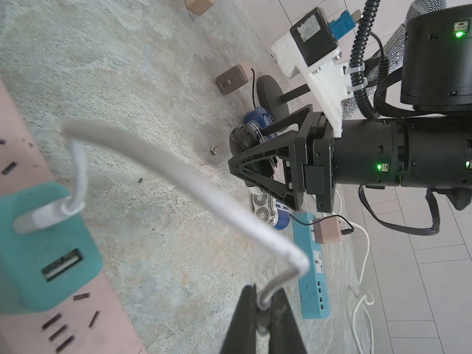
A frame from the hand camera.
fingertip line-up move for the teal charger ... 3.4 inches left, 0.8 inches up
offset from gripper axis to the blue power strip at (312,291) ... 2.9 inches right, 10.0 inches down
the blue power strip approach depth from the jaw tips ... 7.3 inches
